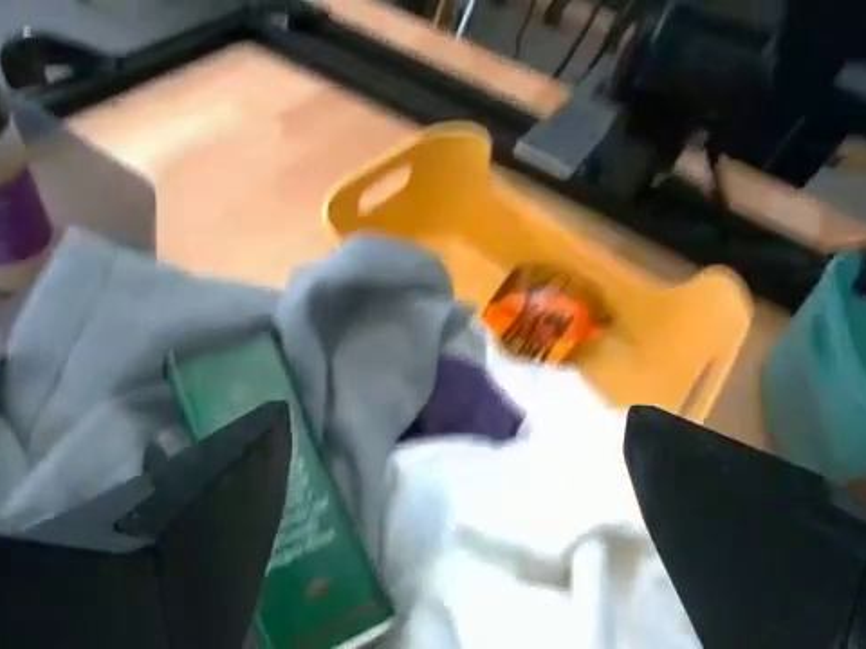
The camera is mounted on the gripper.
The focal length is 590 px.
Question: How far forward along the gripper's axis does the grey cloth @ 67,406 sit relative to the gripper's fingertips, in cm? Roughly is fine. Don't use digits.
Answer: four centimetres

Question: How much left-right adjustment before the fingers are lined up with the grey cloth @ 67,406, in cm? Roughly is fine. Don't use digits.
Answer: left: nine centimetres

